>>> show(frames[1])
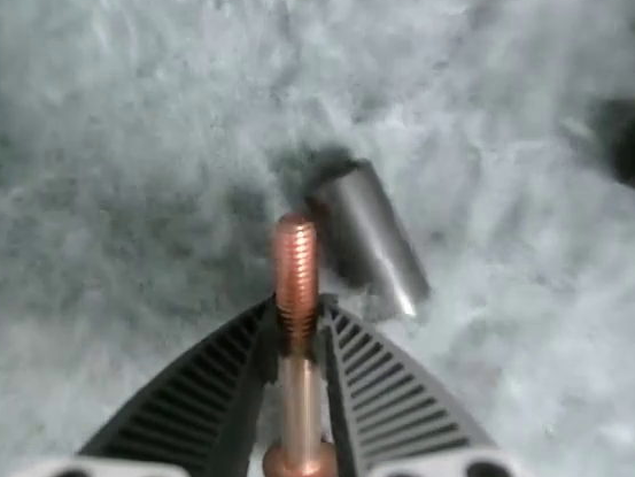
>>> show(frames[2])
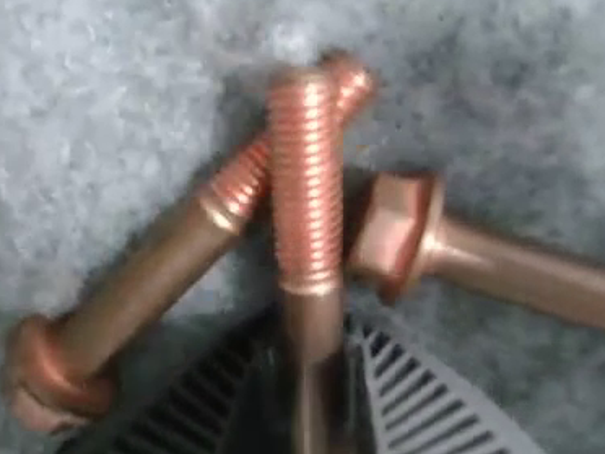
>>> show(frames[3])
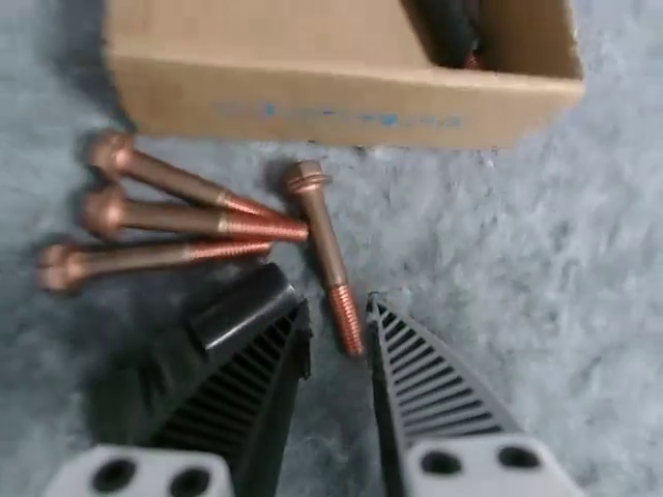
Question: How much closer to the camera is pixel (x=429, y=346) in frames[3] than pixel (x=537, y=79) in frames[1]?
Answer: 0.9 inches.

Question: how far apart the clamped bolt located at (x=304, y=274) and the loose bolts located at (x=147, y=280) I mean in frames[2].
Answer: 1.0 inches.

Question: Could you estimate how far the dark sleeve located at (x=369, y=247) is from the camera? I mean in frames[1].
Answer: 4.6 inches.

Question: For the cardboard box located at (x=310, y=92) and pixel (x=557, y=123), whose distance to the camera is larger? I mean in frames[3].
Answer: Pixel (x=557, y=123).

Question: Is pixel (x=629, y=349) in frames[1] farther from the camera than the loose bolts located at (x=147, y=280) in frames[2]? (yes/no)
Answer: Yes.

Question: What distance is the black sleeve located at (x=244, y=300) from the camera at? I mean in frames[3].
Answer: 6.2 inches.

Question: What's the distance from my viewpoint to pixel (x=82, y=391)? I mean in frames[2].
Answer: 4.6 inches.

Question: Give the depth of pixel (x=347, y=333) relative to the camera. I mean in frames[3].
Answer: 6.6 inches.

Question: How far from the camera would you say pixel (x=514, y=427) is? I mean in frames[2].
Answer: 3.7 inches.

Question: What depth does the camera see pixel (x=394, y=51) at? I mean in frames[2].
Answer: 4.1 inches.

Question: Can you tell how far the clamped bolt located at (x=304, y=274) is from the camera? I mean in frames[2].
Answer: 4.0 inches.

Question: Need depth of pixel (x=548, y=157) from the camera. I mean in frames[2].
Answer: 4.2 inches.

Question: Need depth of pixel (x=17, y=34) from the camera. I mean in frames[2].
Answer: 4.2 inches.

